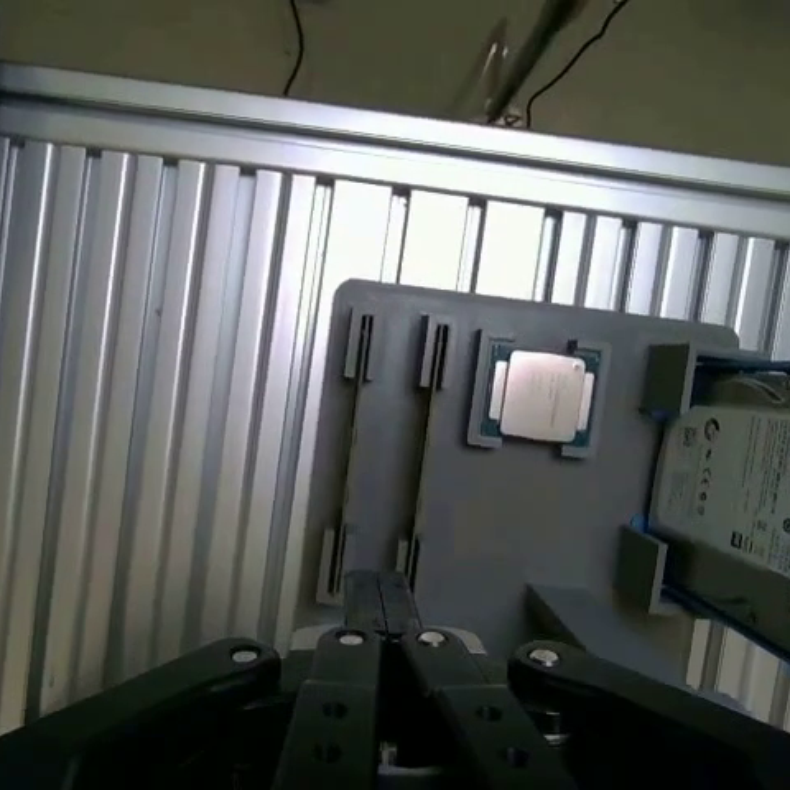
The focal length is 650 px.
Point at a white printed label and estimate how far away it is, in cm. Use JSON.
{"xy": [752, 478], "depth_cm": 25.5}
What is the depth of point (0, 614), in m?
0.341
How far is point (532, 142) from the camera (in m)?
0.328
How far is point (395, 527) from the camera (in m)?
0.331
